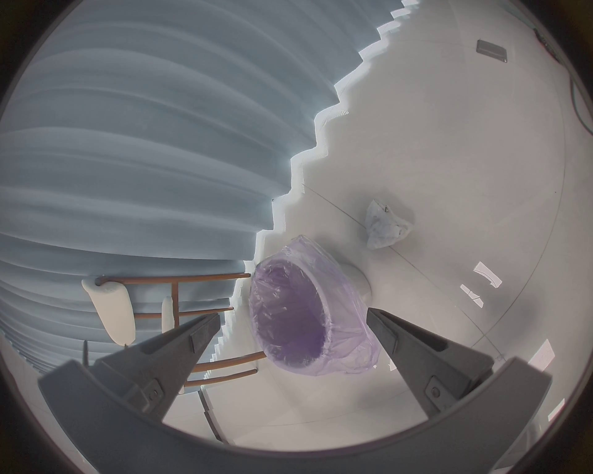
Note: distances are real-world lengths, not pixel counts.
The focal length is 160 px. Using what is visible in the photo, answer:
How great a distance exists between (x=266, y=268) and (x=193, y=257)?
1.430 feet

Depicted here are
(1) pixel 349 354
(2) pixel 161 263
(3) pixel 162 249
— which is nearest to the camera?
(1) pixel 349 354

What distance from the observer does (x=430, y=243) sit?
0.298m

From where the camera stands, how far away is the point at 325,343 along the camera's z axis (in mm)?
205

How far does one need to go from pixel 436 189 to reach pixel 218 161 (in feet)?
1.903

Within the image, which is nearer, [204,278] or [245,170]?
[245,170]

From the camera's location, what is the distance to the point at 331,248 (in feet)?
1.645

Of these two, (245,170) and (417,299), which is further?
(245,170)

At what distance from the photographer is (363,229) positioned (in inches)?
16.80

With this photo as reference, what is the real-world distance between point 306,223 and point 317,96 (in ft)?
1.582

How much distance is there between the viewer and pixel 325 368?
0.710ft

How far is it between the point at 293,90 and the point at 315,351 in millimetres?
746

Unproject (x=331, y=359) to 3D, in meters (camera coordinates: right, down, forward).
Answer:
(0.055, 0.189, 0.205)

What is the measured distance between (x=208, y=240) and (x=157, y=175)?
0.324 m

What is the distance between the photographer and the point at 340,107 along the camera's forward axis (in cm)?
51.5

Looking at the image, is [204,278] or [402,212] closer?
[402,212]

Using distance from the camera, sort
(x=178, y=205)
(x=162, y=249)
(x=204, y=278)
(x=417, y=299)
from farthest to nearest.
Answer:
(x=204, y=278)
(x=162, y=249)
(x=178, y=205)
(x=417, y=299)

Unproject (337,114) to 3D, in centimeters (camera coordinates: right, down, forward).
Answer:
(16.4, -48.5, 52.4)

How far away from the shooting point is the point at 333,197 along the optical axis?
51.4 centimetres

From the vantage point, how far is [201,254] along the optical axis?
607 mm

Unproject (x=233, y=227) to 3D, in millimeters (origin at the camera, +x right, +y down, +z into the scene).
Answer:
(-276, -41, 680)

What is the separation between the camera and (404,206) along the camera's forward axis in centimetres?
34.9

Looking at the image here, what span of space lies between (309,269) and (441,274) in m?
0.306
